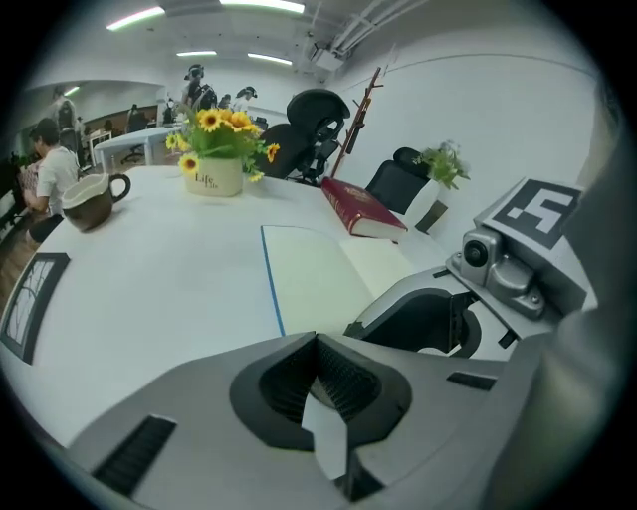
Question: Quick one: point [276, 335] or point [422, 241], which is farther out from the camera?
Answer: Point [422, 241]

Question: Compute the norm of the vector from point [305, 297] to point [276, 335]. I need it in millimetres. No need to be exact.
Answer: 55 mm

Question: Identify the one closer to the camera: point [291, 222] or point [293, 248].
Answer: Point [293, 248]

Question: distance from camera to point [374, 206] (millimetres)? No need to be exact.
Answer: 393 mm

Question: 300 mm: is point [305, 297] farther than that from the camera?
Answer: No

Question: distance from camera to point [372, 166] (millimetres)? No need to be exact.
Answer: 1424 mm

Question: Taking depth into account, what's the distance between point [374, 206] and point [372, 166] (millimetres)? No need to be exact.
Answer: 1378 mm

